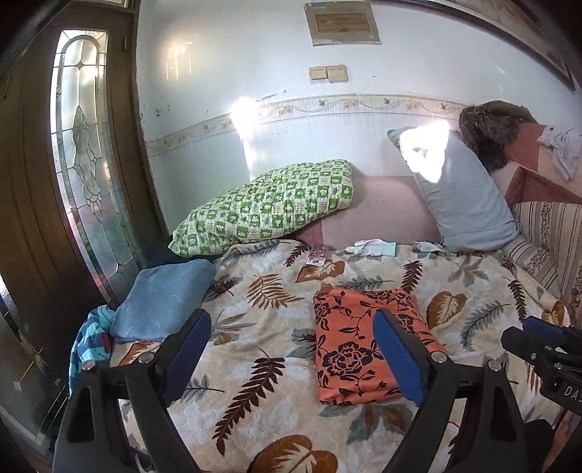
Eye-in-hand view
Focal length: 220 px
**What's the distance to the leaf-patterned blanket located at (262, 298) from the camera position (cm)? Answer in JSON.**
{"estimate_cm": 57.4}

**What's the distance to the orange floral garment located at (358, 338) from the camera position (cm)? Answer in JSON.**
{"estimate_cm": 36.1}

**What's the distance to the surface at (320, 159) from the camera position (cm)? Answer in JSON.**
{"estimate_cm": 96.3}

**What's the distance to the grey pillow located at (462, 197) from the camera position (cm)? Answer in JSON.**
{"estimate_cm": 57.1}

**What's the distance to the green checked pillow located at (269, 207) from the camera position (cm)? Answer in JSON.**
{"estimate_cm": 71.5}

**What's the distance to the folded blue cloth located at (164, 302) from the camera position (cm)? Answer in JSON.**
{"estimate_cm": 50.1}

